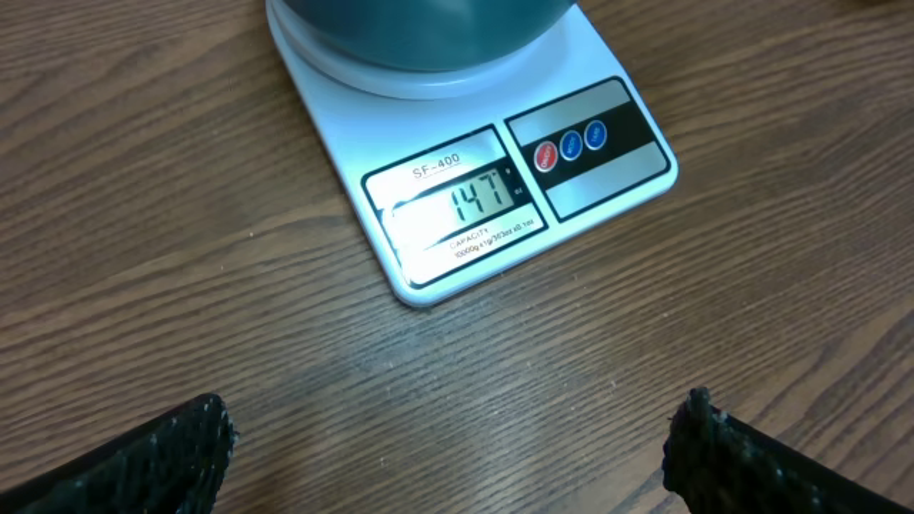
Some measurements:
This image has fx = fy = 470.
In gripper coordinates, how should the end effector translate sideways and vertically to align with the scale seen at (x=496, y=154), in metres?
right: 0.018 m / up: 0.021 m
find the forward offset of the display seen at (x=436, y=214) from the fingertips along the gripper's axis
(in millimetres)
around 121 mm
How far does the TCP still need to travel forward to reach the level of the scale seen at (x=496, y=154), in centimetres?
around 14.2 cm
